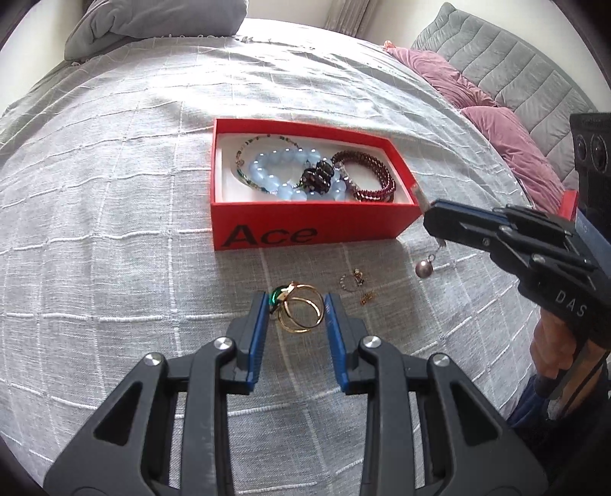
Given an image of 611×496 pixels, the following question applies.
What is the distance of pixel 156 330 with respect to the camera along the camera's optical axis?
5.15 inches

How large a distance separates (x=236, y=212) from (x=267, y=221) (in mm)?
23

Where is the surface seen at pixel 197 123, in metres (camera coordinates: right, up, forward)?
(-0.117, 0.138, 0.238)

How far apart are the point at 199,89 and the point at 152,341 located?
0.343m

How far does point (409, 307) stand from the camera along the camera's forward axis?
189 millimetres

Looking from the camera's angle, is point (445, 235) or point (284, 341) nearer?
point (445, 235)

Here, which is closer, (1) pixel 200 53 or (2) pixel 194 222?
(2) pixel 194 222

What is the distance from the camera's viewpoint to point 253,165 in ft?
0.553

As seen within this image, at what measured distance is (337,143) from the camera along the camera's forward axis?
0.687 feet

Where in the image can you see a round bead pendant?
(424, 269)

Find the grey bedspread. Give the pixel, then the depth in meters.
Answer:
[115,229], 0.157 meters

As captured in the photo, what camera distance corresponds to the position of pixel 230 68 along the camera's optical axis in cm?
34.7

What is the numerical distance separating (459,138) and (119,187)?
69.8 centimetres

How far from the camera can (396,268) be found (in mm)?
206

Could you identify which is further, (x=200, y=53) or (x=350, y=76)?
(x=350, y=76)

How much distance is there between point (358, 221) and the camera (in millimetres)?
176

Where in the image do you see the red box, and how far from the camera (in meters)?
(306, 219), 0.159 meters

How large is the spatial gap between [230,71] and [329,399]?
48.5 cm

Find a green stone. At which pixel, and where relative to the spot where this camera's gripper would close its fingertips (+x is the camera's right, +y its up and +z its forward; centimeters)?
(296, 307), offset (0.1, -1.3, 3.2)

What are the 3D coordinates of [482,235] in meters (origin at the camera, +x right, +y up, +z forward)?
(0.094, 0.002, 0.090)

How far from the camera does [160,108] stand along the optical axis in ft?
0.798
